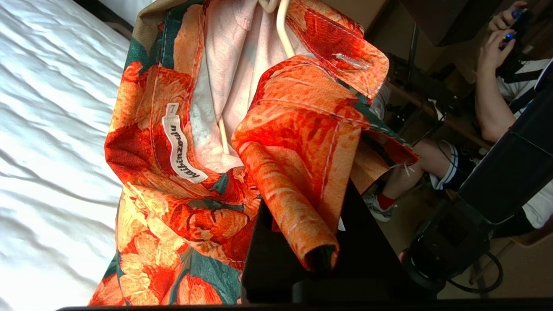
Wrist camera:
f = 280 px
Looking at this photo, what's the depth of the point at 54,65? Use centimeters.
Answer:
57.3 centimeters
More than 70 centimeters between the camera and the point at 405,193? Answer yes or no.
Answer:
yes
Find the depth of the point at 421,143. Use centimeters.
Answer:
121.5 centimeters
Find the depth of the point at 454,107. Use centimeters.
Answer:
108.1 centimeters
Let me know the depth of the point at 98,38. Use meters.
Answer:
0.704 meters
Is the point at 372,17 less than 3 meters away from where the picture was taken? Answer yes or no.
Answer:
yes
